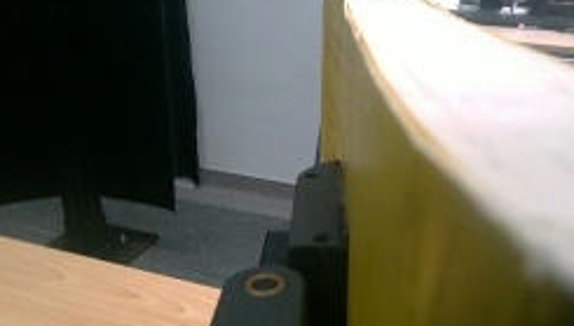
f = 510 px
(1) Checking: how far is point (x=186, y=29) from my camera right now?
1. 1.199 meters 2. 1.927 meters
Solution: 2
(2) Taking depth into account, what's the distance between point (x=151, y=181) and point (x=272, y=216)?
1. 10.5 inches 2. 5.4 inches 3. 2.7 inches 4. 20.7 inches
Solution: 4
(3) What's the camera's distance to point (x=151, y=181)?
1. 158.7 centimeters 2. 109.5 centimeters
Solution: 1
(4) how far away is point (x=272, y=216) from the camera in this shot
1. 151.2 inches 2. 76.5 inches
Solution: 2
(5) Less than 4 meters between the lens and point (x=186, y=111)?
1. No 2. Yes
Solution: 2
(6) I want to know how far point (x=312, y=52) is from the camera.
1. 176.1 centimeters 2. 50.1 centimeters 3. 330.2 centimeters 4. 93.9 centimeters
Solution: 1
